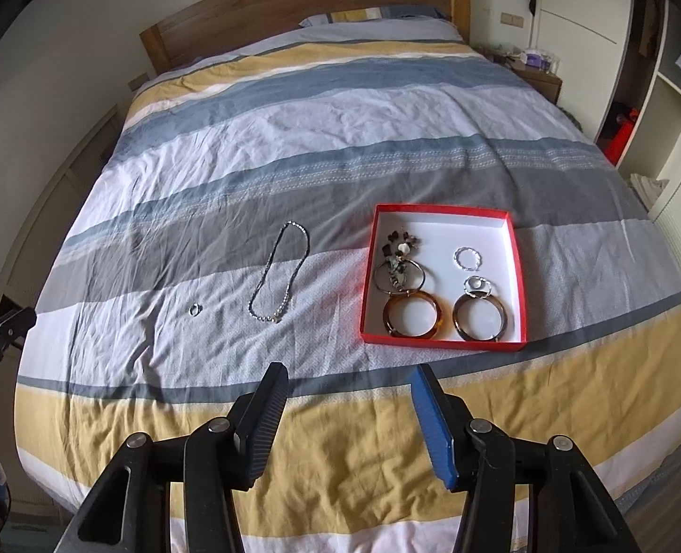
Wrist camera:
What depth would a depth sensor at the camera report for the red box at (517, 275) in cm? Tell me briefly.
It's 33.2 centimetres away.
So how far away from us is the surface at (488, 378) in this picture in cm? Tell me briefly.
Looks like 30.4 centimetres.
Let me know the depth of the surface at (378, 218). Use cm. Tell me briefly.
Close to 42.7 centimetres.
In three-dimensional space, how far apart are the surface at (488, 150) and the red box at (517, 275) in cm? Tell me briefly.
Around 30.6 centimetres.
